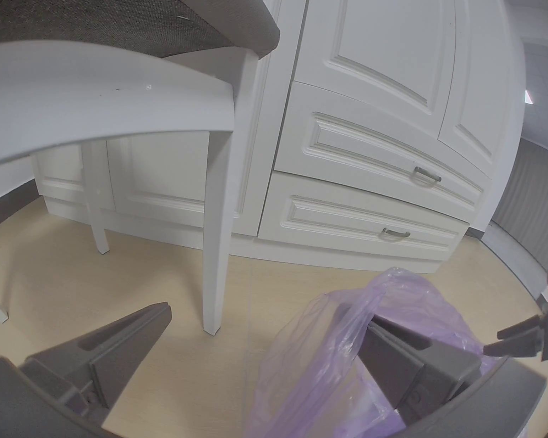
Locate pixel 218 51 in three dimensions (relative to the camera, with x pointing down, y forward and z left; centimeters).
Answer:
(-13.6, 11.1, 4.1)

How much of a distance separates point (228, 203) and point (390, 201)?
1.455ft

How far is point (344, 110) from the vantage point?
1.083ft

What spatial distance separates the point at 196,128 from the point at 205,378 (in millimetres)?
355

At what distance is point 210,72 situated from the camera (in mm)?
121

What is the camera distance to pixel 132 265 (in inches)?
14.74

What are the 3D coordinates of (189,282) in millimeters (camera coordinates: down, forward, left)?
(153, 394, 198)

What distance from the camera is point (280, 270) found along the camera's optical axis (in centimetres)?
51.1

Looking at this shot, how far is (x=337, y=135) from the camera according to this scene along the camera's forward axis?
1.167ft

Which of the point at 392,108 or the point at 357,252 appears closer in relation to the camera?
the point at 392,108

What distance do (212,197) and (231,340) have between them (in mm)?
288

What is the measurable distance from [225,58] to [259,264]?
473mm

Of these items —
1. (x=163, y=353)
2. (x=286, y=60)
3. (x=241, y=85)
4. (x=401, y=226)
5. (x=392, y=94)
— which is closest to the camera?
(x=241, y=85)

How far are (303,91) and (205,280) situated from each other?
37.0 cm

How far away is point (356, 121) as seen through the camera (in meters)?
0.34

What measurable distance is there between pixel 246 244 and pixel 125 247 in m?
0.35

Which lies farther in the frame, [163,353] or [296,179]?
[296,179]

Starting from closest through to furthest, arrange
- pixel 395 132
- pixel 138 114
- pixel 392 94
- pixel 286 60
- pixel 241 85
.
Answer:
1. pixel 138 114
2. pixel 241 85
3. pixel 286 60
4. pixel 392 94
5. pixel 395 132

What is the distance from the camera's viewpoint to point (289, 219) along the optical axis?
0.46 meters

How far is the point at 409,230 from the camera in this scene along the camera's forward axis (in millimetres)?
504

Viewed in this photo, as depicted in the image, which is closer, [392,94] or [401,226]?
[392,94]

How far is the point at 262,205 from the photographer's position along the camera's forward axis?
42.9 centimetres

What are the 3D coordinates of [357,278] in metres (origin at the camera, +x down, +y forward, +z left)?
(0.186, 0.548, -0.266)
